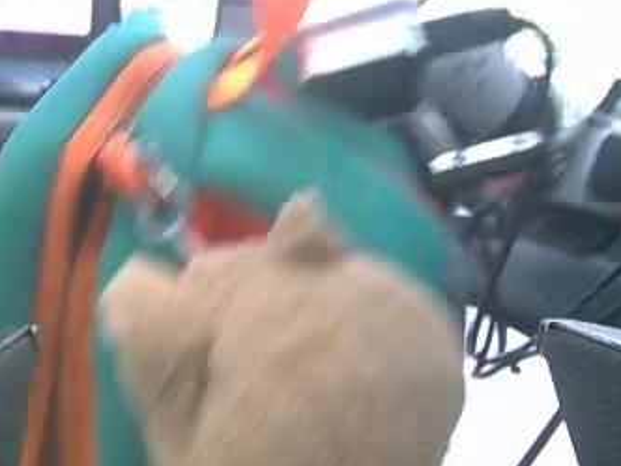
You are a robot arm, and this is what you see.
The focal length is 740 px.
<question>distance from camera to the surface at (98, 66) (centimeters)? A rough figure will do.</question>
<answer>21</answer>
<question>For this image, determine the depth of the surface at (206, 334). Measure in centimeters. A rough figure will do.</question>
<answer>14</answer>
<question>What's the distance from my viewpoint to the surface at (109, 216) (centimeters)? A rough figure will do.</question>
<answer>19</answer>
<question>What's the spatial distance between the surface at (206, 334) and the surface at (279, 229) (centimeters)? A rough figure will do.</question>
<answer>3</answer>
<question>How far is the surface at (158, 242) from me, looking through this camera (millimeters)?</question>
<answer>183</answer>
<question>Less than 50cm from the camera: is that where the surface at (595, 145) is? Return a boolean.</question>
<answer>true</answer>
